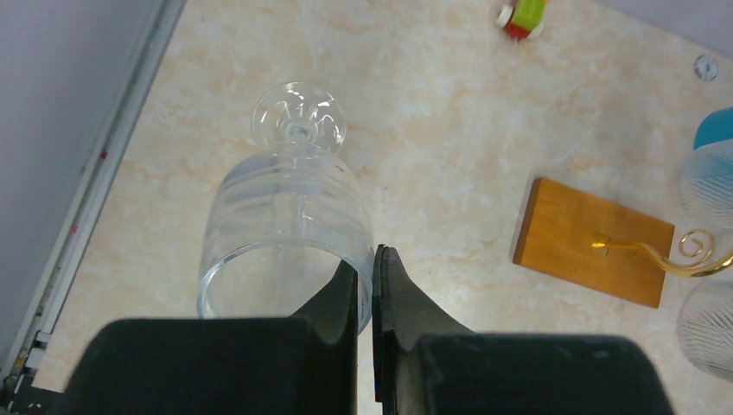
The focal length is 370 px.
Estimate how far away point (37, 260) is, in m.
0.410
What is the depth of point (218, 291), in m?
0.139
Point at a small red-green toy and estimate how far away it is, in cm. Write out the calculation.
Pixel: (527, 26)
Edge pixels: (496, 20), (541, 20)
Apparent size = 541 - 496 = 45 px
Actual size ~ 5.7 cm
Depth = focal length * actual size / apparent size = 370 * 5.7 / 45 = 46.9 cm
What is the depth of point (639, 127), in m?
0.544
